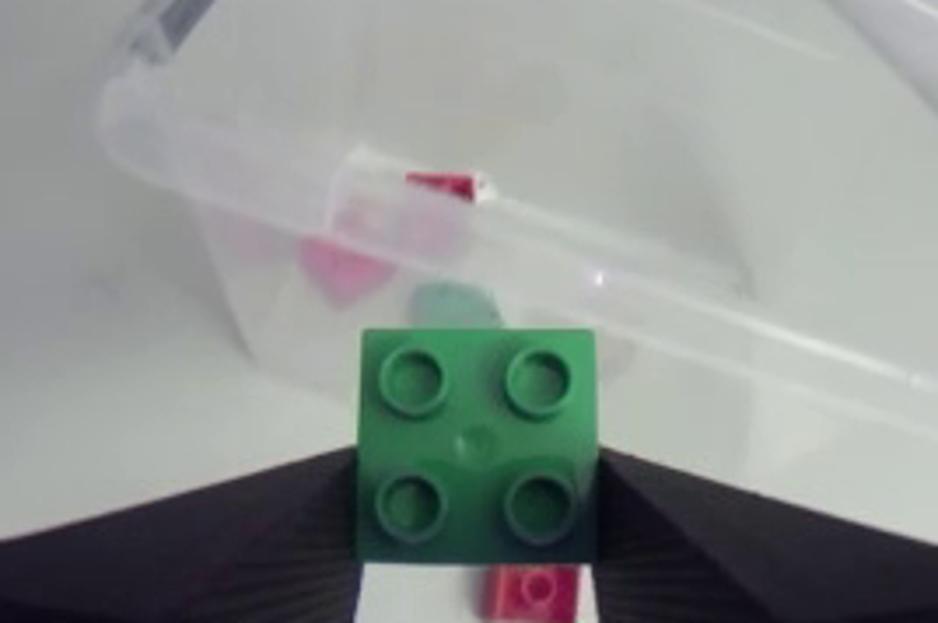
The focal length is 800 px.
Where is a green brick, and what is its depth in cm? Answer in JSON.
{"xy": [477, 435], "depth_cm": 10.3}
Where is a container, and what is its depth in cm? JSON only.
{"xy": [554, 57], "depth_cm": 33.7}
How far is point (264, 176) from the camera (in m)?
0.17
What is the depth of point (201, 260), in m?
0.35
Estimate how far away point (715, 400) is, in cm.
25.9
